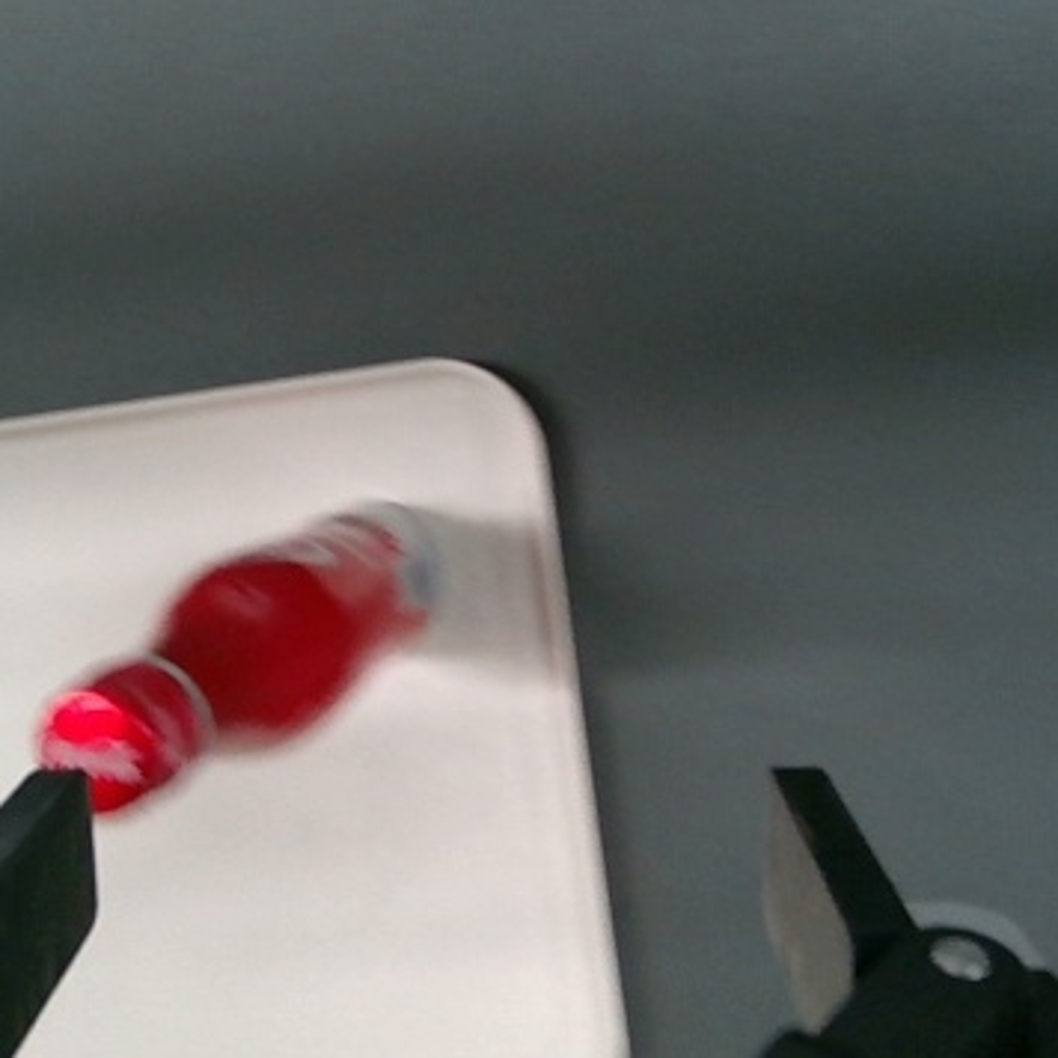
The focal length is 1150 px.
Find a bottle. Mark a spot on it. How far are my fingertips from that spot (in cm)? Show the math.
Where the fingertips would meet: at (417, 790), depth ≈ 15.5 cm
Bottle: at (274, 631), depth ≈ 27.3 cm
Ahead = object depth - fingertip depth = 27.3 - 15.5 = 11.8 cm
Right of the fingertips ≈ -4.1 cm
Down from the fingertips ≈ 0.3 cm
Straight-line distance = sqrt(ahead^2 + right^2 + down^2) = sqrt(11.8^2 + (-4.1)^2 + 0.3^2) = 12.5 cm
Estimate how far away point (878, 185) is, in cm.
37.3
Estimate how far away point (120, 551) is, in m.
0.414
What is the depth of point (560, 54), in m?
0.388
